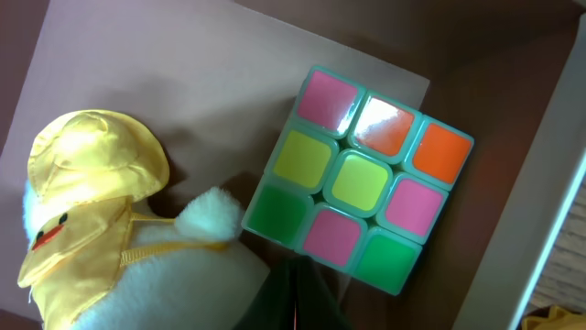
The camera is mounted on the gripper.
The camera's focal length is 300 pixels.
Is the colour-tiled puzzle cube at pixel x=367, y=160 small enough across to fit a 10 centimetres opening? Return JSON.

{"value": true}

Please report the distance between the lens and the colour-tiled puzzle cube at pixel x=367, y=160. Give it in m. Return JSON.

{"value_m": 0.092}

